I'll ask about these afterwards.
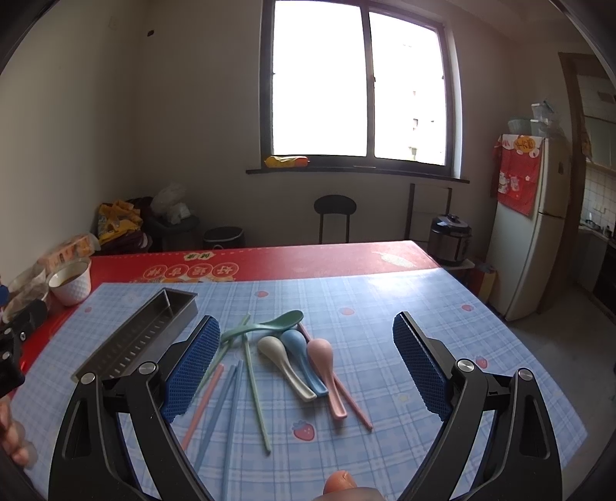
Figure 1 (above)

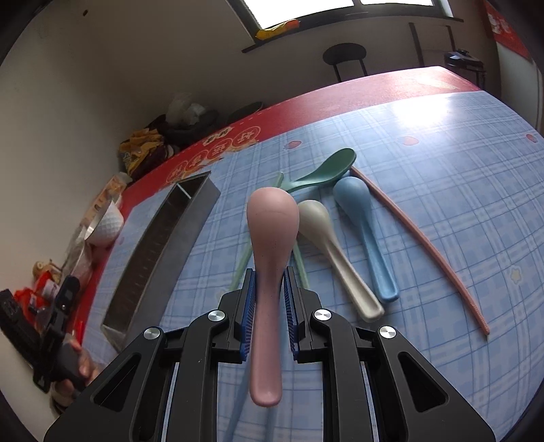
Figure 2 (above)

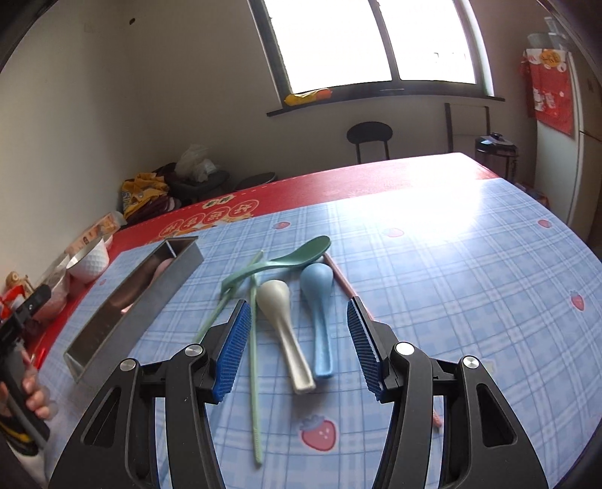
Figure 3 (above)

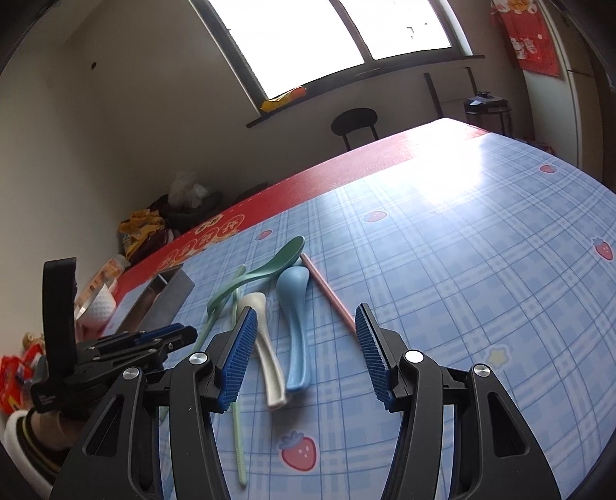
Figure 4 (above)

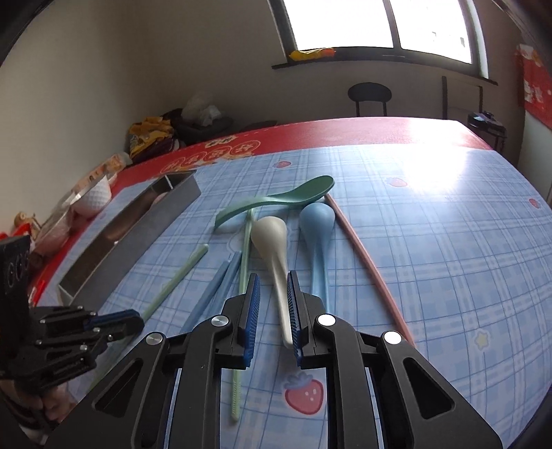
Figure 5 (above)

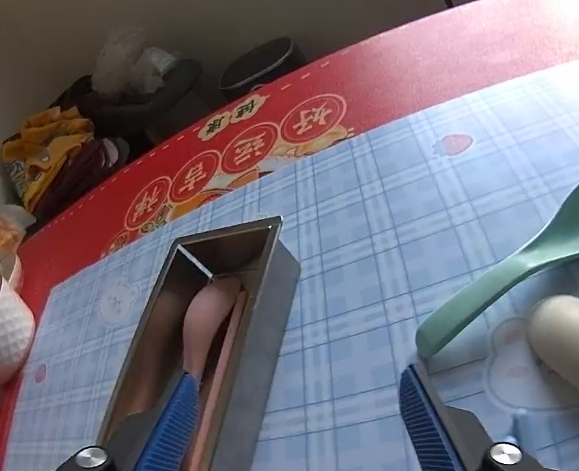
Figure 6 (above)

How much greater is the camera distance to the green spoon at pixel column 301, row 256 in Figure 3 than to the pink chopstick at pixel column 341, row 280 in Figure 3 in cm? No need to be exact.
about 4 centimeters
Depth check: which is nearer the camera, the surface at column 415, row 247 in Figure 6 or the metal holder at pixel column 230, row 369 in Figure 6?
the metal holder at pixel column 230, row 369 in Figure 6
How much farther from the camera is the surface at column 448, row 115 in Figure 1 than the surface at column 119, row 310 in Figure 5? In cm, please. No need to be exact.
114 centimeters
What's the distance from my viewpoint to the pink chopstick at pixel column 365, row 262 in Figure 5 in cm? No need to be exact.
about 16 centimeters
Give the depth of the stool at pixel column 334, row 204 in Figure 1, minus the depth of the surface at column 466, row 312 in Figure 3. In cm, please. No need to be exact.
117 centimeters
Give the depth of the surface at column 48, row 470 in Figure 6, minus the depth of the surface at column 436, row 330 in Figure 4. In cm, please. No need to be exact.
13 centimeters
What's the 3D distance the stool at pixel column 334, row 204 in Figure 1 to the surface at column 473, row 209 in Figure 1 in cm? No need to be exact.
about 115 centimeters
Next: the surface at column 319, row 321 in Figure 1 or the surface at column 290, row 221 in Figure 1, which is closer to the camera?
the surface at column 319, row 321 in Figure 1
